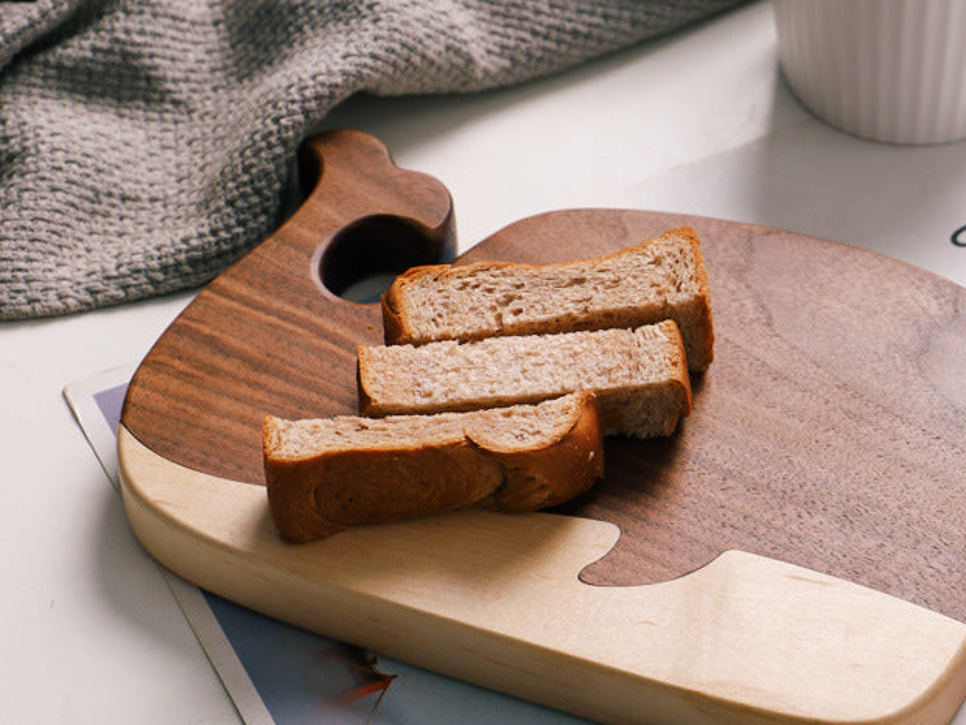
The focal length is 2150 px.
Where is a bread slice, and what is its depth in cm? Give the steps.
Pixel: (428, 465)
Edges: (266, 481), (599, 444)
Apparent span = sqrt((599 - 266)**2 + (481 - 444)**2) = 335 px
Real span ~ 7.9 cm
Depth = focal length * real span / apparent span = 2150 * 7.9 / 335 = 50.7 cm
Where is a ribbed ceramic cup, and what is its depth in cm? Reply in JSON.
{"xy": [912, 21], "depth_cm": 57.0}
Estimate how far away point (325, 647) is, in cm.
51.8
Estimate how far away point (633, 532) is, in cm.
51.1
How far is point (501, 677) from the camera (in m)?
0.50
